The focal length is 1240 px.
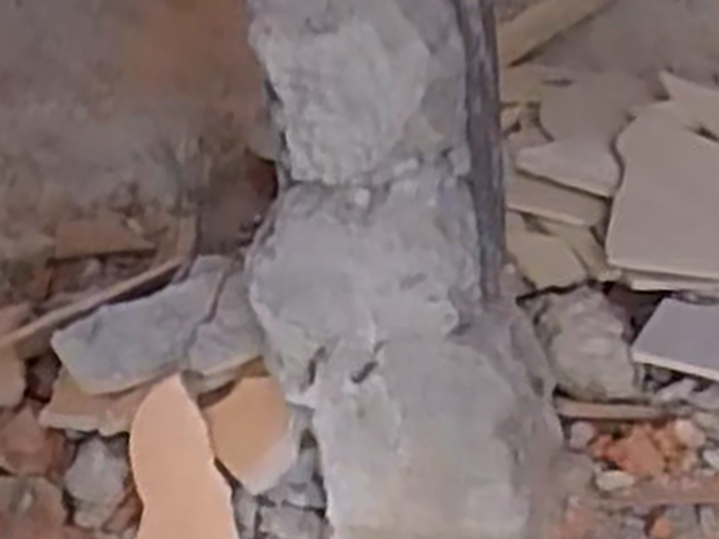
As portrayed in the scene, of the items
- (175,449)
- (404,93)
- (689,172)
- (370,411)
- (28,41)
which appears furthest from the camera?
(28,41)

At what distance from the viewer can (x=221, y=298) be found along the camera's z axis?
0.991 meters

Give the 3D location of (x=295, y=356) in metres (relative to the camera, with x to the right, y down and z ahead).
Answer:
(-0.040, 0.055, 0.787)

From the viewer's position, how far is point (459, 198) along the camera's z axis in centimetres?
72.2

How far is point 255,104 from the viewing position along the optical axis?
1.506 metres

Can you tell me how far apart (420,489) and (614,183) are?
0.374 metres

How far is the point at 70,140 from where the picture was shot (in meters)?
1.538

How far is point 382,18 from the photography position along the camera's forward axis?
635 mm

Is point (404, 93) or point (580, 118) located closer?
point (404, 93)

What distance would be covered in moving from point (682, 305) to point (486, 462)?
27.4 centimetres

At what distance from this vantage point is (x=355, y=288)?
2.439 ft

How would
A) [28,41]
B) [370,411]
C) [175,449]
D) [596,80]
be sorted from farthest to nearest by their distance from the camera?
[28,41]
[596,80]
[175,449]
[370,411]

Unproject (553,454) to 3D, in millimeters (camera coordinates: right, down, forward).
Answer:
(138, 131, 895)

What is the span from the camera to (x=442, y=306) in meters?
0.740

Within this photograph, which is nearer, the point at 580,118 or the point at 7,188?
the point at 580,118

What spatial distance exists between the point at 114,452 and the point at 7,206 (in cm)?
56.1

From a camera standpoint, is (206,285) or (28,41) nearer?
(206,285)

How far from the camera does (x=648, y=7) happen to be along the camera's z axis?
1.636 m

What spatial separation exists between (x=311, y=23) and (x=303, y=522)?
44.2 centimetres

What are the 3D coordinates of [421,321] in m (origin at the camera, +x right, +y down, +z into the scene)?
(0.037, 0.031, 0.749)

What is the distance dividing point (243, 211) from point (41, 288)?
24.0 centimetres

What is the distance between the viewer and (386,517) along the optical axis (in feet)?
2.819

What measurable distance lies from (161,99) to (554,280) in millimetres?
744
